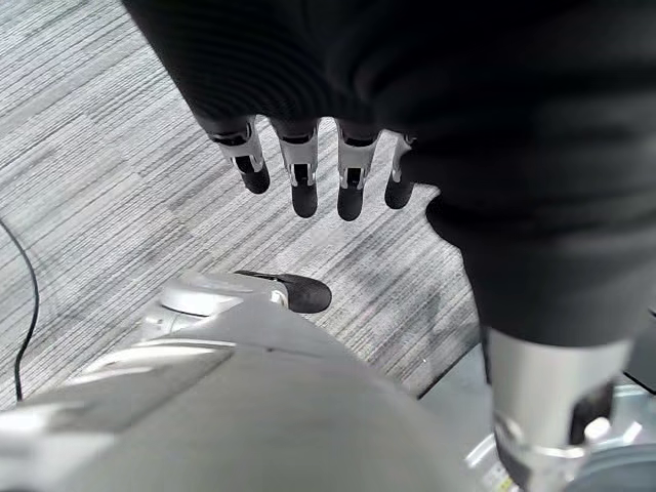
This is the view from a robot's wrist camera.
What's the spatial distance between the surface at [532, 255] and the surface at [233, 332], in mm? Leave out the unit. 170
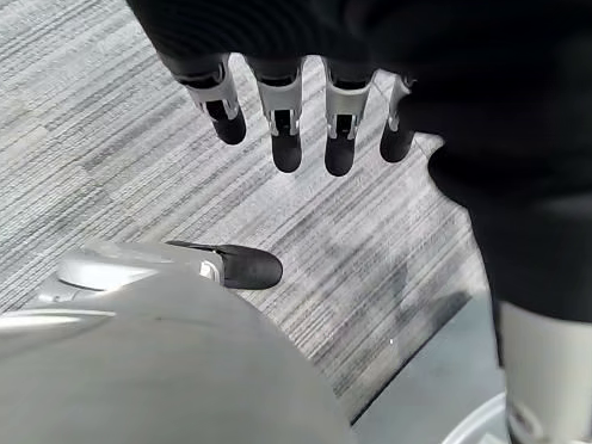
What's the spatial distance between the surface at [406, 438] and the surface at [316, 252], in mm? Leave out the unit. 277
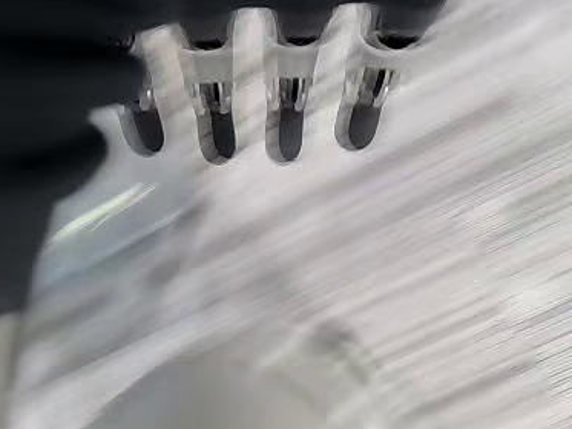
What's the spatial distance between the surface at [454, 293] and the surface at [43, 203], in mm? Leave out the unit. 498
